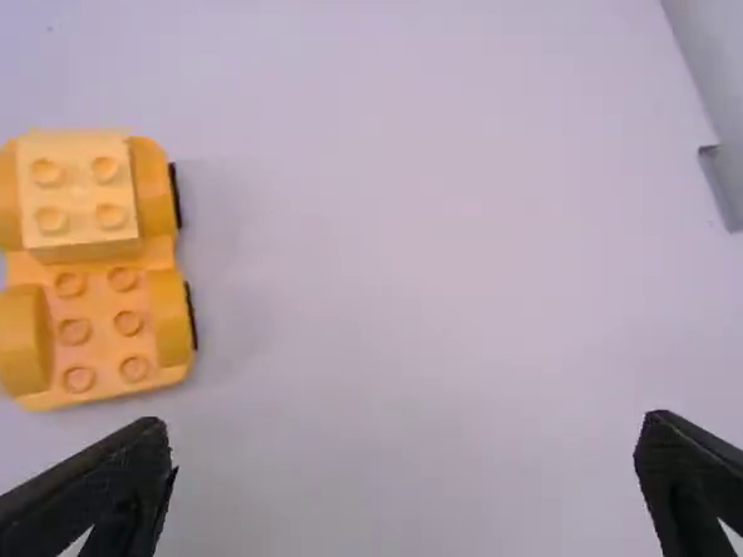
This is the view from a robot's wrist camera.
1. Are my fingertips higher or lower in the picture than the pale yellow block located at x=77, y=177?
lower
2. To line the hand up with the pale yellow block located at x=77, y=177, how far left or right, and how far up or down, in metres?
0.106 metres to the left, 0.029 metres up
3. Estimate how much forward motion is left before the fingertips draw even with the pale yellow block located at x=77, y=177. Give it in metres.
0.082 metres
